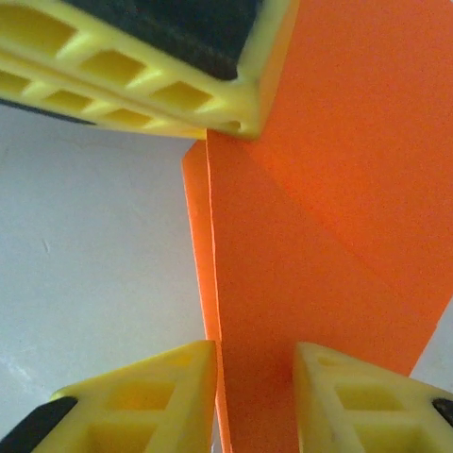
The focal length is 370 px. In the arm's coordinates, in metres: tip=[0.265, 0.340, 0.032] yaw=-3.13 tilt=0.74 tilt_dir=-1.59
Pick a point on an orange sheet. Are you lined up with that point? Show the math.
Orange sheet: at (340, 226)
Going straight down, the gripper lands at: (255, 355)
Offset right in the picture ≈ 0.027 m
Offset up in the picture ≈ 0.039 m
Picture right, in the arm's axes = (cos(yaw), sin(yaw)) = (cos(-3.13), sin(-3.13)) = (-1.000, -0.012)
Picture up, in the arm's axes = (-sin(yaw), cos(yaw)) = (0.012, -1.000)
Move = offset right · picture right + offset up · picture up = 0.027 · (-1.000, -0.012) + 0.039 · (0.012, -1.000) = (-0.027, -0.039) m
Goal = tip + move = (0.265, 0.340) + (-0.027, -0.039) = (0.238, 0.301) m
Distance to move = √((-0.027)² + (-0.039)²) = 0.047 m
Lined up (within 0.02 m)? 0.047 ≥ 0.02, so no
